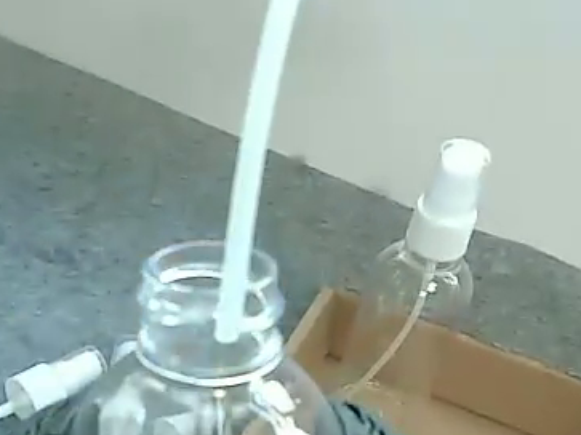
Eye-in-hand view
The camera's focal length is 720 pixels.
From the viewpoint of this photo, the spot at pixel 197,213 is 45.7 cm away.
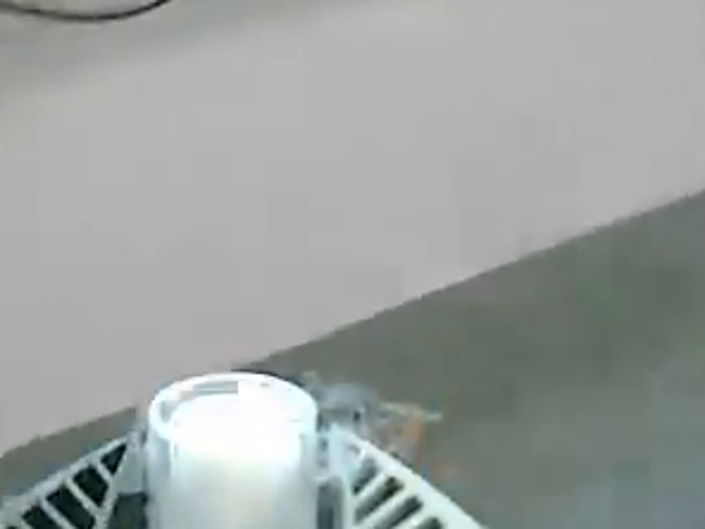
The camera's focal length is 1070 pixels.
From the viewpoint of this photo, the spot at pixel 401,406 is 60.2 cm away.
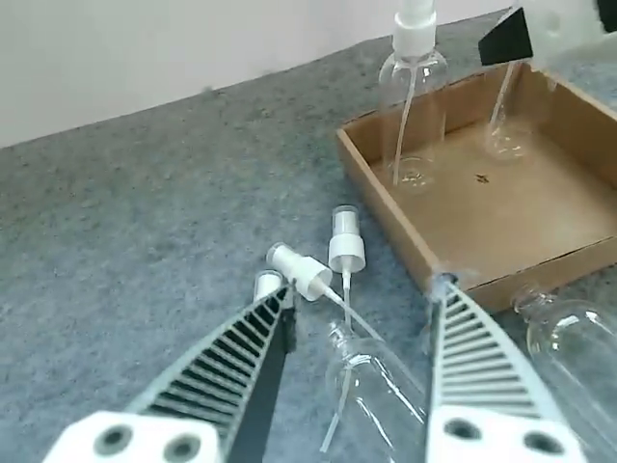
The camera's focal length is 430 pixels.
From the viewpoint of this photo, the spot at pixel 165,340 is 27.1 cm away.
